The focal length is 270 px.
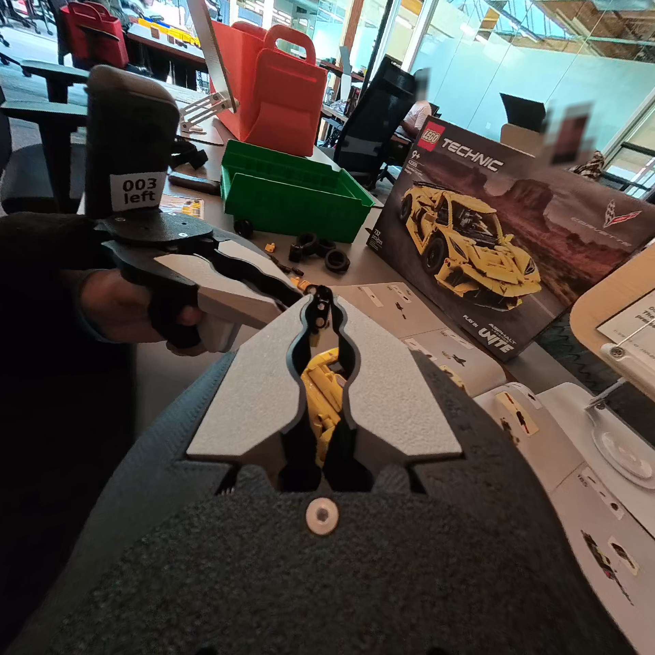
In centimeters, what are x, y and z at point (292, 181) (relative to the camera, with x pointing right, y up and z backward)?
(-8.8, 36.5, -68.9)

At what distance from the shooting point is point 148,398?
0.844ft

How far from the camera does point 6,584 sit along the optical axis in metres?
0.15

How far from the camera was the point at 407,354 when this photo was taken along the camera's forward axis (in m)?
0.09

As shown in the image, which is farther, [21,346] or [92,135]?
[21,346]

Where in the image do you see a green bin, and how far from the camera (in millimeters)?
[290,191], 501 millimeters

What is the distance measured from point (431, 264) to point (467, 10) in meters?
5.75

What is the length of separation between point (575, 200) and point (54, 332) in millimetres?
599

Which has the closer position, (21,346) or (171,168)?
(21,346)

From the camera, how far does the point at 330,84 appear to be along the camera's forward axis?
355.5 cm

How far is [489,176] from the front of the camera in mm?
434

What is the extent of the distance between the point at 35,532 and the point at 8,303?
0.16 metres

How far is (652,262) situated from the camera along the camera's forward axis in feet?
1.04

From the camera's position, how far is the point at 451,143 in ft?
1.54

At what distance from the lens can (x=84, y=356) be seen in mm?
247

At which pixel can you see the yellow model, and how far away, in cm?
[324, 390], 26.0 cm

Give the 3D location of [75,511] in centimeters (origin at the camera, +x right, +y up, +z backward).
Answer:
(-16.0, -11.7, -17.5)

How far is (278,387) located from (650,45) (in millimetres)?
4975

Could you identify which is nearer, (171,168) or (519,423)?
(519,423)
